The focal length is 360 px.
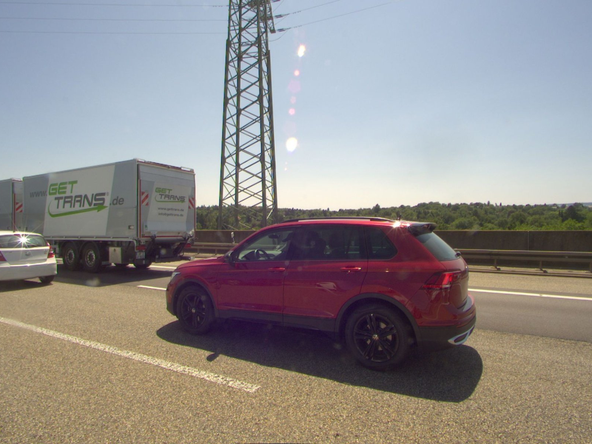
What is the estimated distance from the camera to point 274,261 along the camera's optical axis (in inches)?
182

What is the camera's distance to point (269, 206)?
5259 centimetres

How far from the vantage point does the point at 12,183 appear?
15.1m

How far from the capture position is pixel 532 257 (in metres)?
12.8

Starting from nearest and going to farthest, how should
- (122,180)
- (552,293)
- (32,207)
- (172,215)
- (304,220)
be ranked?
(304,220) → (552,293) → (122,180) → (172,215) → (32,207)

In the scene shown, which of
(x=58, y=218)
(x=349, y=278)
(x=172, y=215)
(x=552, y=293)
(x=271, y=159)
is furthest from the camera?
(x=271, y=159)

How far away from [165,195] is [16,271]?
465 centimetres

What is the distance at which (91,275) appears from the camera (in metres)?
11.5

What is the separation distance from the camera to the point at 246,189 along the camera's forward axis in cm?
5306

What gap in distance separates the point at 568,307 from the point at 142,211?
36.2 ft

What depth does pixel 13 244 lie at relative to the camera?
9.11 m

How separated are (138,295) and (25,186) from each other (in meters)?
10.1

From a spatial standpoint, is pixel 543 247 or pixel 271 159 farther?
pixel 271 159

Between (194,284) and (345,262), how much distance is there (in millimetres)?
2553

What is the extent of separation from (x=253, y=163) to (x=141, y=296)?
3962cm

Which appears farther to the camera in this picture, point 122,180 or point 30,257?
point 122,180

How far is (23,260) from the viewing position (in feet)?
29.9

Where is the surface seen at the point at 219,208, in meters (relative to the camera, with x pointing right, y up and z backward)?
(-10.13, 1.77, -47.58)

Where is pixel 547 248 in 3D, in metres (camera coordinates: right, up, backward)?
(8.99, -0.90, -13.60)

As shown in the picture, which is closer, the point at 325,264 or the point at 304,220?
the point at 325,264

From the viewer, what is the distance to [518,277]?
12196mm

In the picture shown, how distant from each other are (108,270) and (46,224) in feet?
11.0

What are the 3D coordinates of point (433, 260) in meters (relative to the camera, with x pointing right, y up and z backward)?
(1.42, -0.38, -3.87)
